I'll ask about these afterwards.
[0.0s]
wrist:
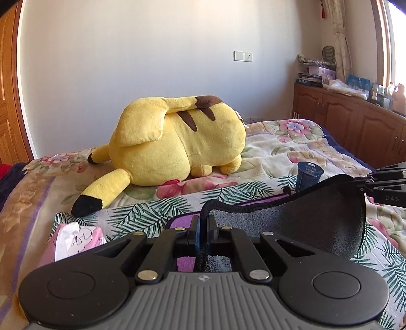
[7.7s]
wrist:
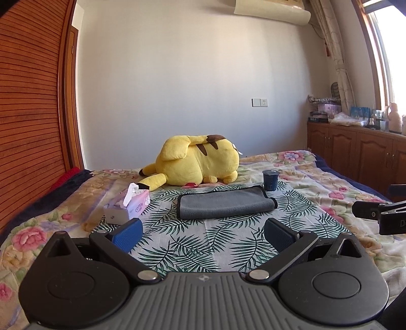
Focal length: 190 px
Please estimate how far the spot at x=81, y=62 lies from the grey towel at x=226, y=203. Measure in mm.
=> about 2138 mm
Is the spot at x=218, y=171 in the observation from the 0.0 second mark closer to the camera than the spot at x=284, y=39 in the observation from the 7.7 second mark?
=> yes
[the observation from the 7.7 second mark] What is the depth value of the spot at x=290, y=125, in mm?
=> about 1860 mm
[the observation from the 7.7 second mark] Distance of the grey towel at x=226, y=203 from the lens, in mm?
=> about 578 mm
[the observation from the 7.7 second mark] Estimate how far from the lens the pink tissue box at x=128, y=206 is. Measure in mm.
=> about 484 mm
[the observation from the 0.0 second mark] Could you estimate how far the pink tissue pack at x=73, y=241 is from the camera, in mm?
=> about 211 mm
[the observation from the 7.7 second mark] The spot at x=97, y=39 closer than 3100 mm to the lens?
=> yes
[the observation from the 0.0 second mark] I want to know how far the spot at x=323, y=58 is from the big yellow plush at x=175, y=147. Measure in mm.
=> about 2030 mm
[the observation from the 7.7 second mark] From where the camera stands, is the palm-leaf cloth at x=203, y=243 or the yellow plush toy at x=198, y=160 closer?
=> the palm-leaf cloth
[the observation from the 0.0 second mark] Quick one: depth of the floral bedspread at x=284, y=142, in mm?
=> about 746 mm
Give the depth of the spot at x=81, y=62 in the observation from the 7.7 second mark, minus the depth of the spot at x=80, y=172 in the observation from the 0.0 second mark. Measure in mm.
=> 924 mm
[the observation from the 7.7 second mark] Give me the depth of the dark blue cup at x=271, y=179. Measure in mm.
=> about 667 mm
